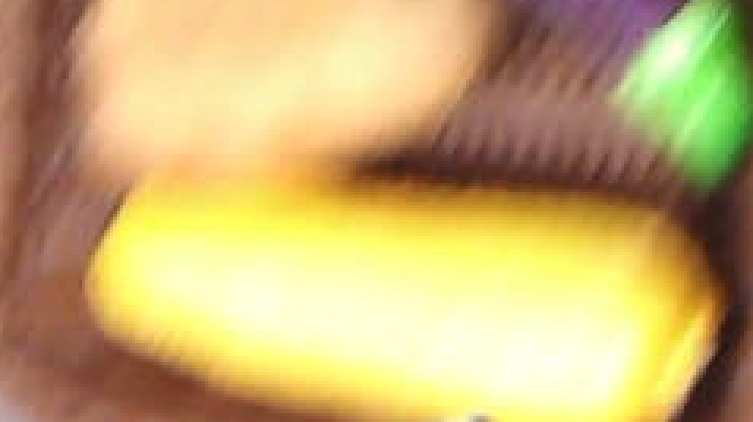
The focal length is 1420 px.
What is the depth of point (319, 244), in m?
0.30
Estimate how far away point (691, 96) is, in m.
0.28
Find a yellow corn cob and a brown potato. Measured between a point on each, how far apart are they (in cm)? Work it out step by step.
Yellow corn cob: at (389, 307), depth: about 29.0 cm
Brown potato: at (297, 29), depth: about 27.8 cm
Offset in the image plane: about 5.9 cm
Depth offset = 29.0 - 27.8 = 1.2 cm
Straight-line distance = sqrt(offset in the image plane^2 + depth offset^2) = sqrt(5.9^2 + 1.2^2) = 6.0 cm
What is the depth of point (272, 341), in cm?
30.4
